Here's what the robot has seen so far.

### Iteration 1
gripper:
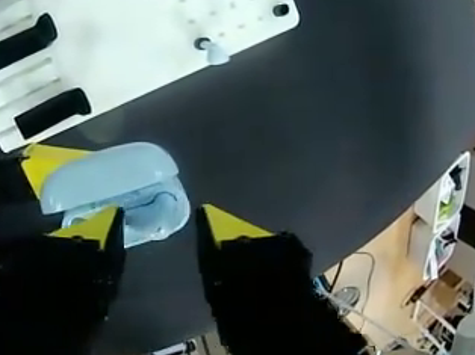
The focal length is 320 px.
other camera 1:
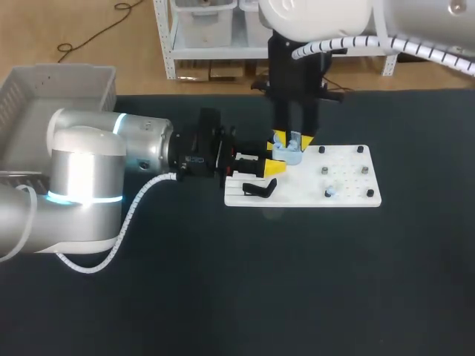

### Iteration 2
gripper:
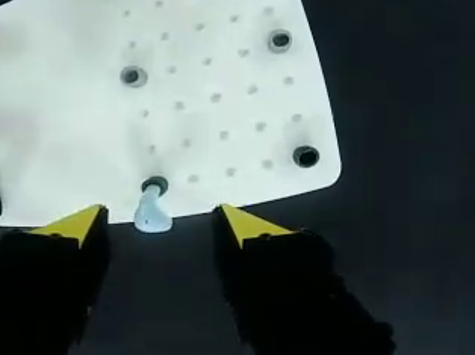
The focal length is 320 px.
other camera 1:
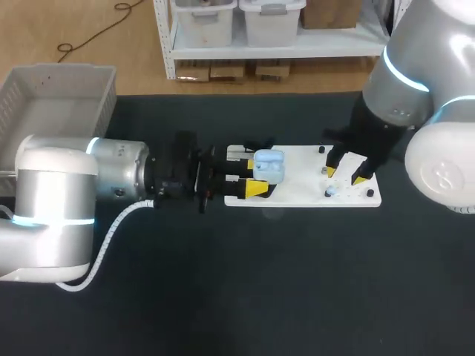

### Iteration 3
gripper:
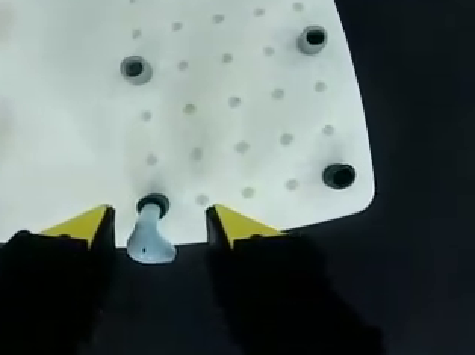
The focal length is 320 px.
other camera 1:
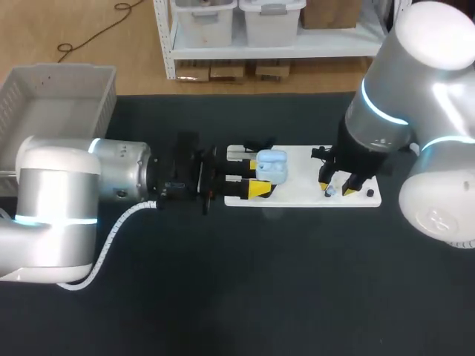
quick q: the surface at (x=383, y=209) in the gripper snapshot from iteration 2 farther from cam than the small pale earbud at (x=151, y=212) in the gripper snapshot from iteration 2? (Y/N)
Y
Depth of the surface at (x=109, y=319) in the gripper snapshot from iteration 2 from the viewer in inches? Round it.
about 8 inches
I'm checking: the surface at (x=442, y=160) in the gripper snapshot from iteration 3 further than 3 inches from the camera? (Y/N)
Y
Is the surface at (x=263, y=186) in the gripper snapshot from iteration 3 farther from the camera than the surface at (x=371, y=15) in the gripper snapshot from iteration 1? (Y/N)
N
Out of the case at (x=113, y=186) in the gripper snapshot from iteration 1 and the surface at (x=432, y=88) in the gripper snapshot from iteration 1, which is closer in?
the case at (x=113, y=186) in the gripper snapshot from iteration 1
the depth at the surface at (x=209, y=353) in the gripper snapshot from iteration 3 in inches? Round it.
about 6 inches
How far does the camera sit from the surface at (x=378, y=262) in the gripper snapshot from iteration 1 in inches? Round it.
about 65 inches
